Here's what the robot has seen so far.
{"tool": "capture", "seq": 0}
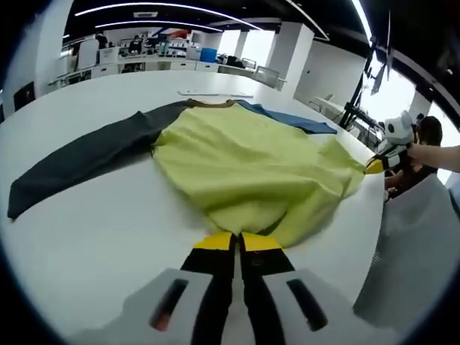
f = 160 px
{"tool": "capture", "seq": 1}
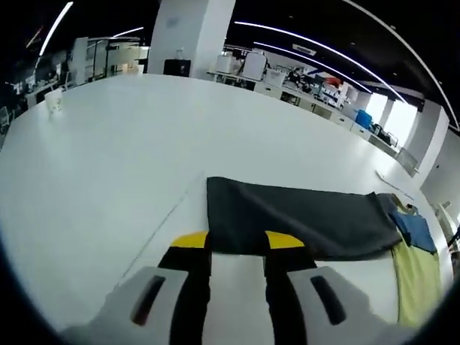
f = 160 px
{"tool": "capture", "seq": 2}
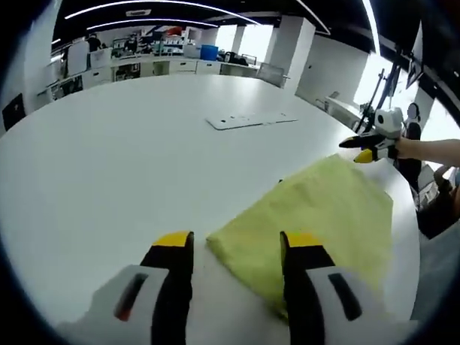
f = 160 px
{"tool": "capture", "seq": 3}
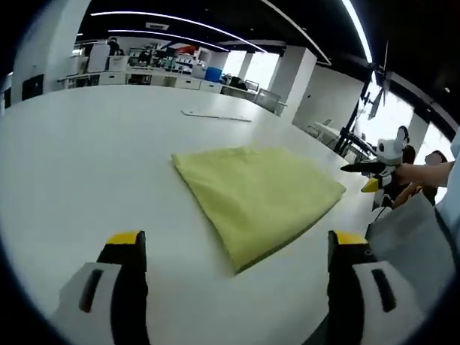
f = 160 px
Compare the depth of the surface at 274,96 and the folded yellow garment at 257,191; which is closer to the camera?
folded yellow garment at 257,191
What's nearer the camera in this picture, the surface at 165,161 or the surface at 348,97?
surface at 165,161
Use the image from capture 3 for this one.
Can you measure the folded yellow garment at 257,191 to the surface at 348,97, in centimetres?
515.4
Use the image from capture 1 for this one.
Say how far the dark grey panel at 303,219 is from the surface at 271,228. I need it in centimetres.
4.9
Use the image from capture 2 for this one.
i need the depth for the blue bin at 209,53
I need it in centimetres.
186.7
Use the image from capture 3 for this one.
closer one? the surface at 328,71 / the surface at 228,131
surface at 228,131
